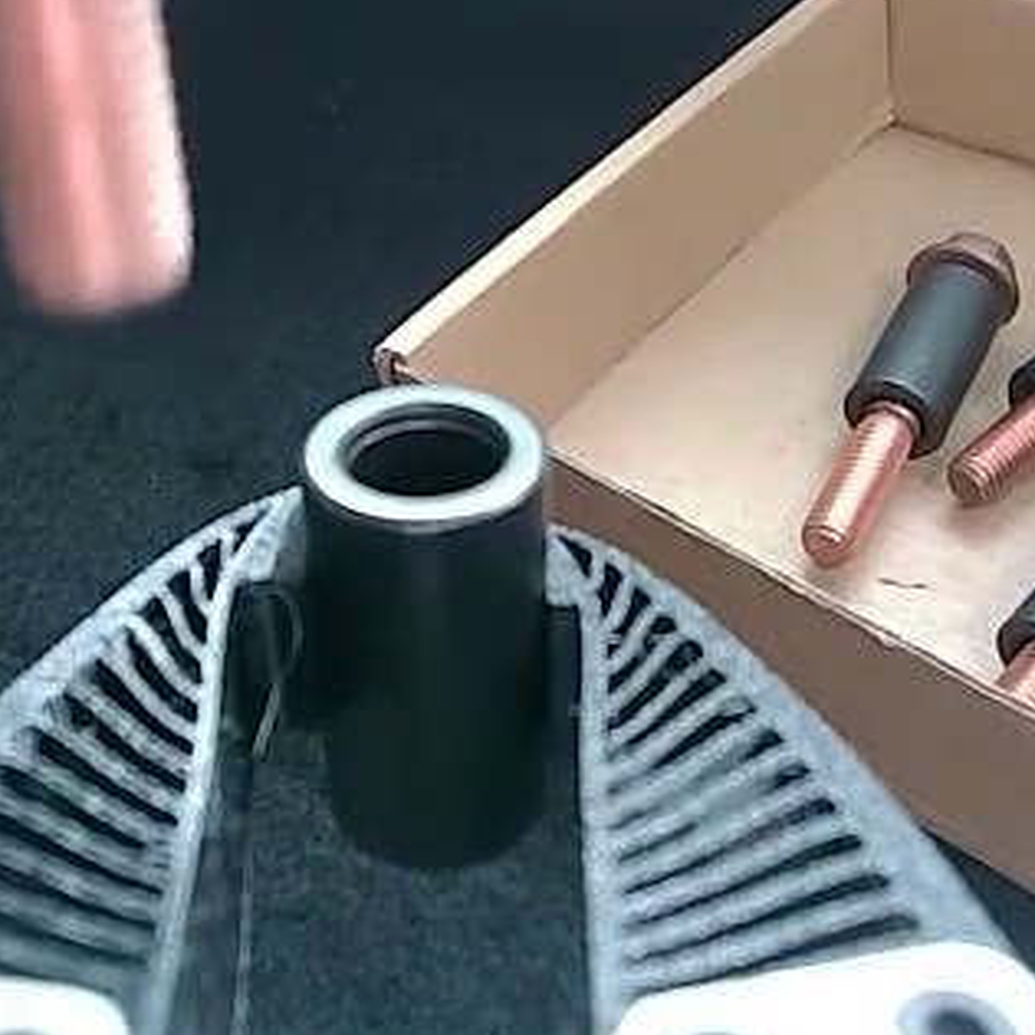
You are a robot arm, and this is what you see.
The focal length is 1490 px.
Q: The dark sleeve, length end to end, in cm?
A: 4.2 centimetres
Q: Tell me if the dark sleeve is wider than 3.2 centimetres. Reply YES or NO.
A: NO
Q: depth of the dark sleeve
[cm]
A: 11.4 centimetres
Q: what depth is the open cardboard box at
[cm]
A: 27.3 centimetres
